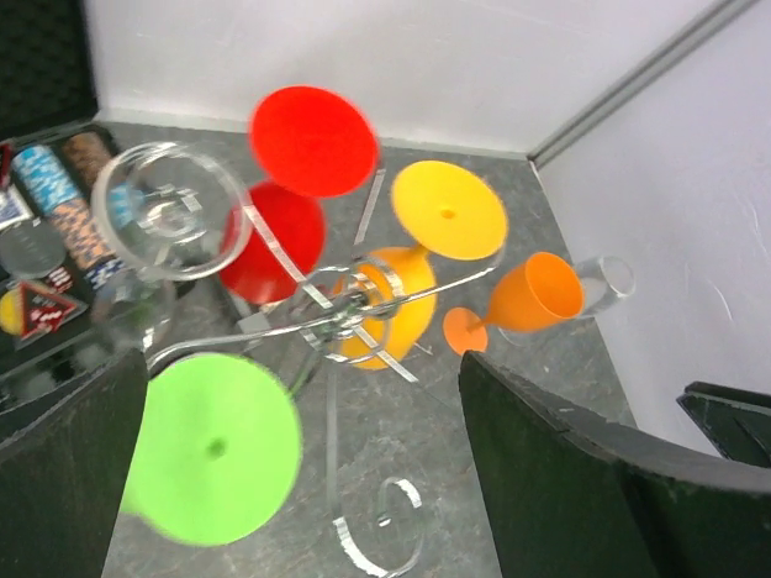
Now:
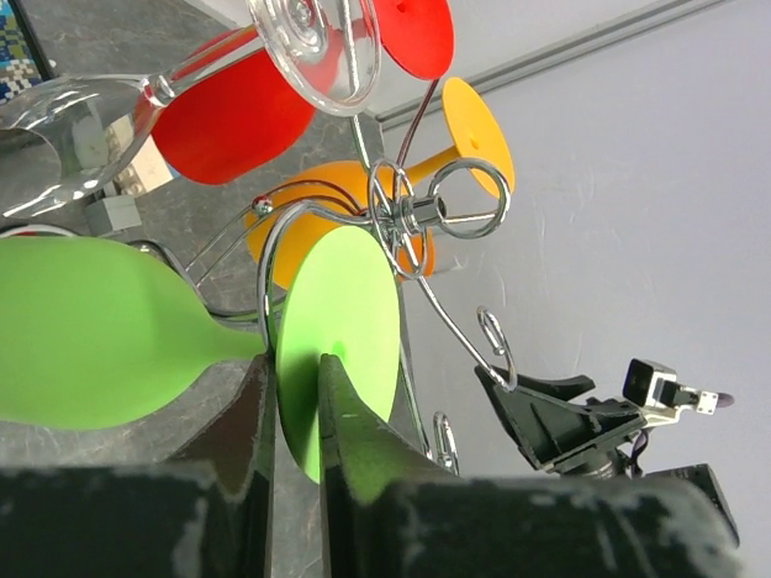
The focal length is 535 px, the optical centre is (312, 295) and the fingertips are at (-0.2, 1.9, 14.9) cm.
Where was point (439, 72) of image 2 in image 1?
[353, 186]
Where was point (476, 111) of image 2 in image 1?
[454, 183]
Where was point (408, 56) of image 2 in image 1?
[317, 186]
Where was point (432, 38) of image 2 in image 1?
[349, 159]
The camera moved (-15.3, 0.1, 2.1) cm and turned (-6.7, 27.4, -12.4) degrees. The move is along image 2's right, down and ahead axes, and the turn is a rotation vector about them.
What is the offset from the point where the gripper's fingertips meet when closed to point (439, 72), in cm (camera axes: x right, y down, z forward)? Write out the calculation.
Match in image 1: (353, 186)
Lens distortion: small
Without the rotation = (353, 186) rotated by (6.7, -27.4, 12.4) degrees = (117, 91)
Disparity in x = 117 - 439 = -322 px
Pixels from centre = 117 - 312 = -195 px
Depth = (focal length × move right - pixels from centre × move ahead) / disparity = (535 × (-15.3) - (-195) × 2.1) / (-322) = (-8185.5 - (-409.5)) / (-322) = -7776 / (-322) = 24.1 cm
Right of the camera = (x - centre x) × depth / focal length = (439 - 312) × 24.1 / 535 = 5.7 cm
Down from the camera = (y - centre y) × depth / focal length = (72 - 295) × 24.1 / 535 = -10.0 cm
Offset = (right, down, depth) - fingertips = (5.7, -10.0, 24.1) - (-0.2, 1.9, 14.9) = (5.9, -11.9, 9.2) cm
Would the fingertips close on that exact spot? no
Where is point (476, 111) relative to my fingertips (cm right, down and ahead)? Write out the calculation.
Match in image 1: (454, 183)
Lens distortion: small
Without the rotation = (454, 183) rotated by (6.7, -27.4, 12.4) degrees = (223, 124)
Disparity in x = 223 - 476 = -253 px
Pixels from centre = 223 - 312 = -89 px
Depth = (focal length × move right - pixels from centre × move ahead) / disparity = (535 × (-15.3) - (-89) × 2.1) / (-253) = (-8185.5 - (-186.9)) / (-253) = -7998.6 / (-253) = 31.6 cm
Right of the camera = (x - centre x) × depth / focal length = (476 - 312) × 31.6 / 535 = 9.7 cm
Down from the camera = (y - centre y) × depth / focal length = (111 - 295) × 31.6 / 535 = -10.9 cm
Offset = (right, down, depth) - fingertips = (9.7, -10.9, 31.6) - (-0.2, 1.9, 14.9) = (9.9, -12.8, 16.7) cm
Would the fingertips close on that exact spot? no
